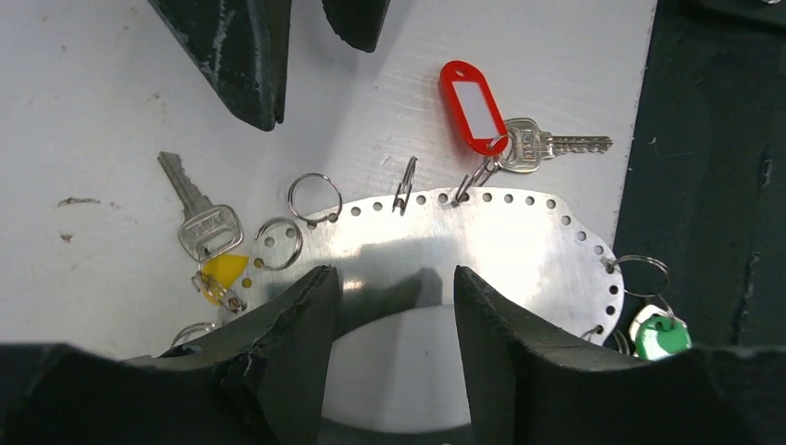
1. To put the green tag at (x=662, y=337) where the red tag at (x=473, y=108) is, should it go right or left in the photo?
Left.
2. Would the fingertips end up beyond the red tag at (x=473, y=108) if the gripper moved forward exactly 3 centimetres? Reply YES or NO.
NO.
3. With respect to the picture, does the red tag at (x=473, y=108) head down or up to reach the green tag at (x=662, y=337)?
Down.
